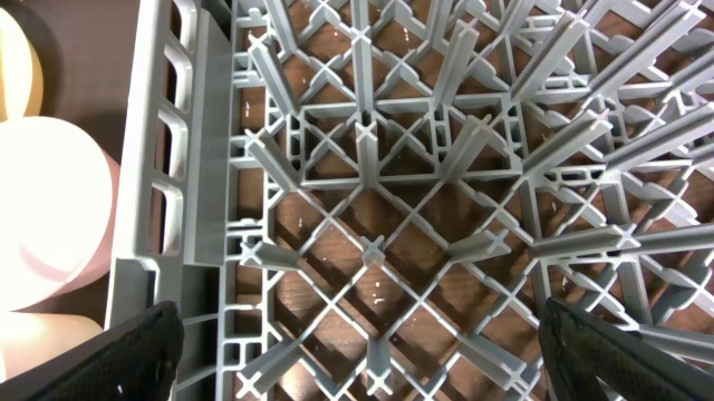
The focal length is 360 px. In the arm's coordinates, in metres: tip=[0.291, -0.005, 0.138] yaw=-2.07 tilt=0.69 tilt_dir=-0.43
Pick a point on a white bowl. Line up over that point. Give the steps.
White bowl: pixel (45, 212)
Spot straight below the gripper: (368, 310)
Error right in the image ≈ -0.232 m
Error up in the image ≈ 0.066 m
Image right, in the arm's axes = (cos(yaw), sin(yaw)) = (cos(-2.07), sin(-2.07)) = (-0.479, -0.878)
Image up, in the arm's axes = (-sin(yaw), cos(yaw)) = (0.878, -0.479)
Move = error right × image right + error up × image up = -0.232 × (-0.479, -0.878) + 0.066 × (0.878, -0.479) = (0.169, 0.172) m
Goal = tip + move = (0.291, -0.005) + (0.169, 0.172) = (0.460, 0.167) m
Distance to move = √(0.169² + 0.172²) = 0.241 m
Lined up before moving (within 0.02 m)? 0.241 ≥ 0.02, so no
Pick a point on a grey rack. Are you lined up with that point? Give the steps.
Grey rack: pixel (368, 133)
Spot straight below the gripper: (368, 310)
Error right in the image ≈ 0.004 m
Error up in the image ≈ 0.081 m
Image right, in the arm's axes = (cos(yaw), sin(yaw)) = (cos(-2.07), sin(-2.07)) = (-0.479, -0.878)
Image up, in the arm's axes = (-sin(yaw), cos(yaw)) = (0.878, -0.479)
Move = error right × image right + error up × image up = 0.004 × (-0.479, -0.878) + 0.081 × (0.878, -0.479) = (0.069, -0.042) m
Goal = tip + move = (0.291, -0.005) + (0.069, -0.042) = (0.360, -0.047) m
Distance to move = √(0.069² + (-0.042)²) = 0.081 m
Lined up (within 0.02 m)? 0.081 ≥ 0.02, so no
